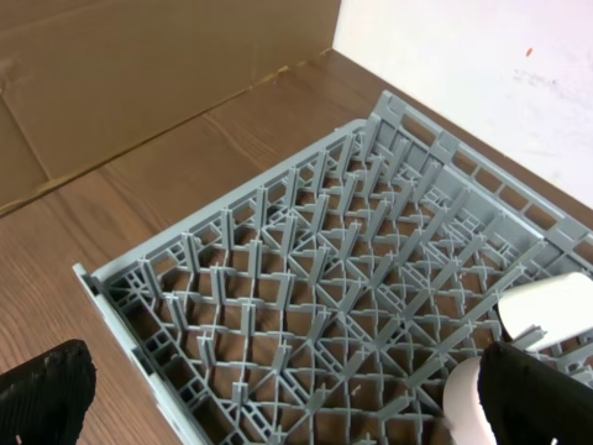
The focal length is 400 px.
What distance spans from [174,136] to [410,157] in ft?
1.268

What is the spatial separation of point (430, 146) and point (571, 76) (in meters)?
0.213

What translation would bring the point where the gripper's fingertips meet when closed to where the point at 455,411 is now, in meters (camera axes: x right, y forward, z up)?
(0.159, 0.298, -0.149)

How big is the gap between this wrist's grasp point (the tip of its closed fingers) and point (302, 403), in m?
0.360

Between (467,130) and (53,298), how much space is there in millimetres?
712

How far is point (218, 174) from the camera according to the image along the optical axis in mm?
622

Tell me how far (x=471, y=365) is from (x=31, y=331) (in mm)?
489

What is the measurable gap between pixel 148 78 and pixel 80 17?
0.129 metres

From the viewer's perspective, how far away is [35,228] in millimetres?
534

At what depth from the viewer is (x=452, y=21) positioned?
0.657m

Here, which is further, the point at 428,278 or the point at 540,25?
the point at 540,25

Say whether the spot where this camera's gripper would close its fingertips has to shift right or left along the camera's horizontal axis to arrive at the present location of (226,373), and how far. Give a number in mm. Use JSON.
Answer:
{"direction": "left", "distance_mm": 72}

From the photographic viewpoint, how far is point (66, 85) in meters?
0.490

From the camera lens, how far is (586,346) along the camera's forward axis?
480 mm

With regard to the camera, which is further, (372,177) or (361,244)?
(372,177)

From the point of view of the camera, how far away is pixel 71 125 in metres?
0.529

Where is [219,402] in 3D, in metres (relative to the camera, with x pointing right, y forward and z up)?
(-0.081, 0.413, -0.187)

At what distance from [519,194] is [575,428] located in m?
0.572

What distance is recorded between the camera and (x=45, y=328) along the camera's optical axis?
1.501 ft

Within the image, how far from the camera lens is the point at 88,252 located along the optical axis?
0.521m

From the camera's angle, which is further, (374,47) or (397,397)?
(374,47)

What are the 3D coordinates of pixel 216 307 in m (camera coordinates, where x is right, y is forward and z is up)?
(-0.095, 0.475, -0.101)

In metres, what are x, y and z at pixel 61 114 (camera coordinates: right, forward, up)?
(-0.307, 0.509, 0.141)

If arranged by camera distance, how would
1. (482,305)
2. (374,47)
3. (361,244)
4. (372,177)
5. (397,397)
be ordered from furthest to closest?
(374,47), (372,177), (361,244), (482,305), (397,397)

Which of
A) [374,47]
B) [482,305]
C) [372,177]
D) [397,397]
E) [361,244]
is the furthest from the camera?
[374,47]

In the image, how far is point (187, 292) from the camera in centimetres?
47.3

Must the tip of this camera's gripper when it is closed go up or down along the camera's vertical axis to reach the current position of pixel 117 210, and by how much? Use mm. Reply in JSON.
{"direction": "up", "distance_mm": 51}
